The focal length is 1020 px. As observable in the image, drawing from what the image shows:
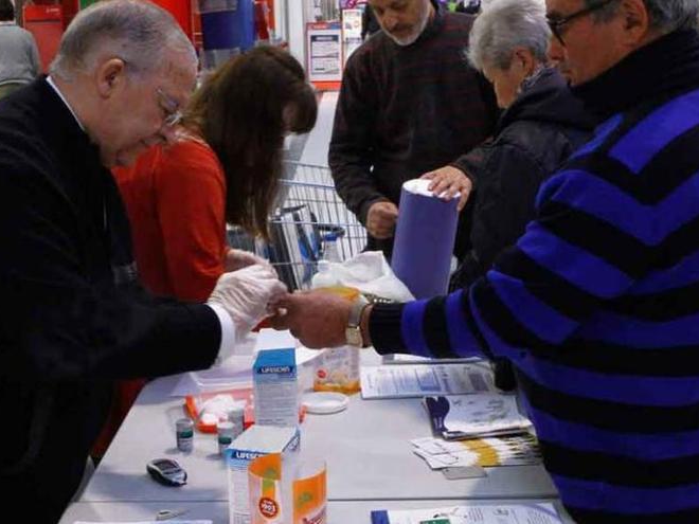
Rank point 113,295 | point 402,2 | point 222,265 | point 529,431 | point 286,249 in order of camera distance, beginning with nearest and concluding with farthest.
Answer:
point 113,295, point 529,431, point 222,265, point 402,2, point 286,249

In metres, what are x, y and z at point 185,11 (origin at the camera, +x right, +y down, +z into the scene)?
(-0.81, -1.25, 5.04)

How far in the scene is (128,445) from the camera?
6.94ft

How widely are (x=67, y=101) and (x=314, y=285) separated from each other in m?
0.86

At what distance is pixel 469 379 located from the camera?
2.47 m

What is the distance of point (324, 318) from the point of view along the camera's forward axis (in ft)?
6.64

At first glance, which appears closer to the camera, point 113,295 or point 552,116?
point 113,295

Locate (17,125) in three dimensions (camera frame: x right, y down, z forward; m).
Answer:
(-0.57, -0.24, 1.73)

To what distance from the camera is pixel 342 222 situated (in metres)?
5.10

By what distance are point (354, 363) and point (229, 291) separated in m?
0.48

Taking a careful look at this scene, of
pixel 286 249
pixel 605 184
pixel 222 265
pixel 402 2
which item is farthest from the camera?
pixel 286 249

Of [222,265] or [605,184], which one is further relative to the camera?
[222,265]

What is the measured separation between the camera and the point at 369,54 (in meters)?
3.61

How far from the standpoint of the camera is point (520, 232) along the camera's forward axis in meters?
2.35

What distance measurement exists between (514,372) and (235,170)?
36.6 inches

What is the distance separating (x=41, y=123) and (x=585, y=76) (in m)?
0.93

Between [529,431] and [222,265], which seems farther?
[222,265]

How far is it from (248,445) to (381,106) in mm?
2096

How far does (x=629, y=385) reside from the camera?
1606 mm

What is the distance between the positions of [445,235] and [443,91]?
1.01 metres

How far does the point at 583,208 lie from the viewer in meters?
1.51

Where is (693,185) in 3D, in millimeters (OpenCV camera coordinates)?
(505, -112, 1507)

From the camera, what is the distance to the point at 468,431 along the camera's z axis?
2115 mm
